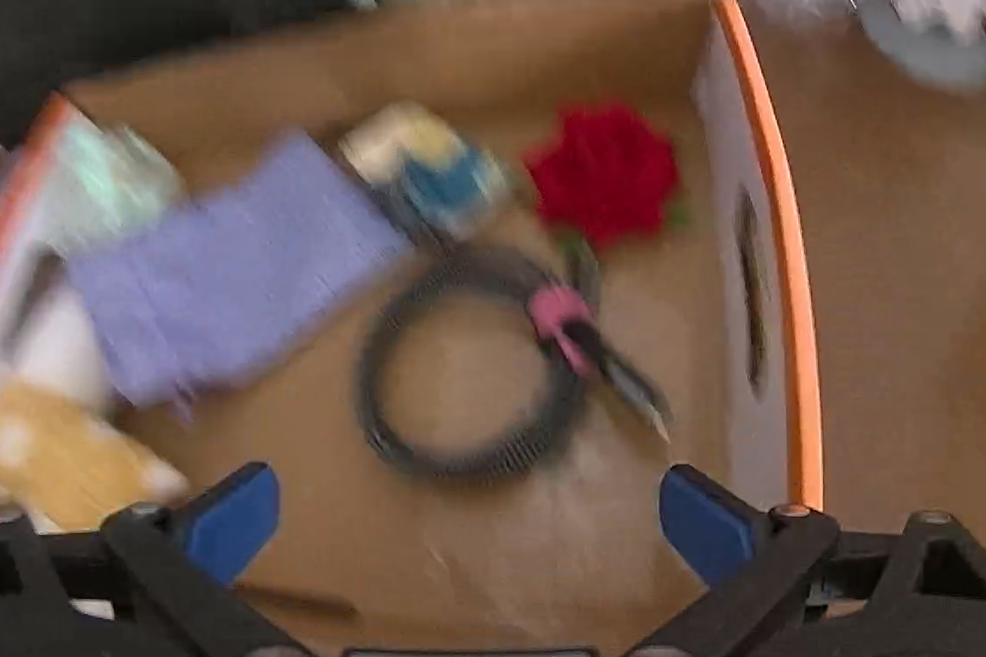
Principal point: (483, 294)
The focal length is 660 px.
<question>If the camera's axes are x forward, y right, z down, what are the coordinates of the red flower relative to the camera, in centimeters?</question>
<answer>(22.8, 4.8, -4.8)</answer>
